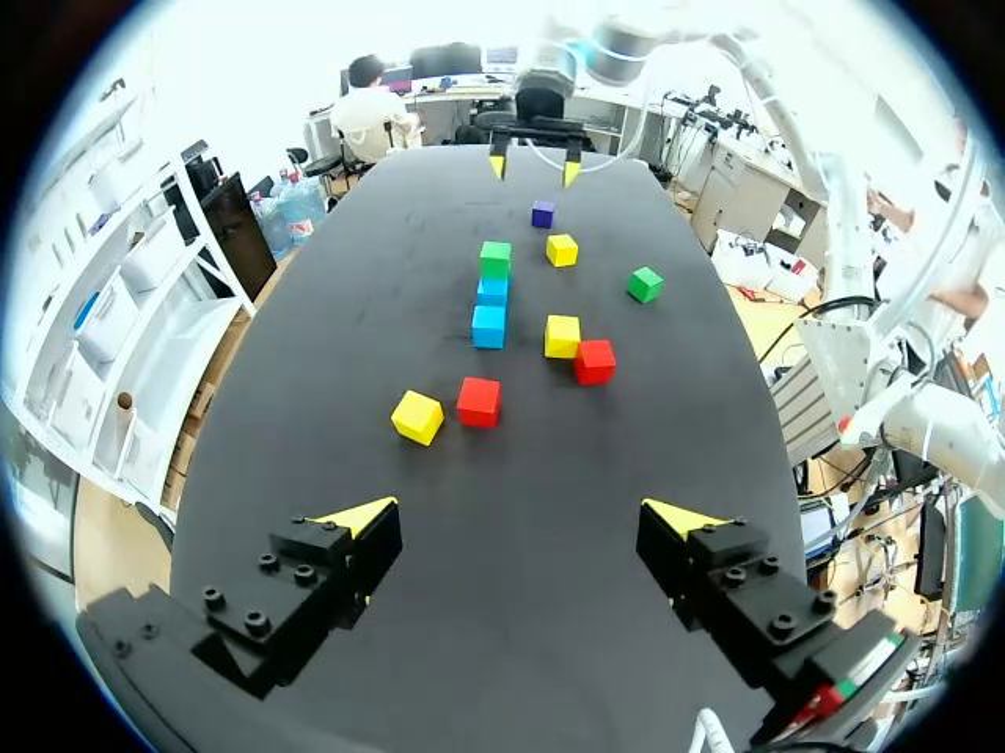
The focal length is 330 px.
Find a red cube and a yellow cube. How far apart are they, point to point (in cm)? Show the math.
Red cube: pixel (479, 392), depth ≈ 27.0 cm
Yellow cube: pixel (416, 416), depth ≈ 25.5 cm
Offset across the image ≈ 5.3 cm
Depth offset = 27.0 − 25.5 = 1.5 cm
Distance = √(offset across the image² + depth offset²) = √(5.3² + 1.5²) = 5.5 cm
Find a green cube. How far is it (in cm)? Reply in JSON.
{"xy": [644, 283], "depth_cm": 36.4}
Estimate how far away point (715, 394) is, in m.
0.318
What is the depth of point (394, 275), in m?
0.390
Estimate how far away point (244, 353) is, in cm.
31.3
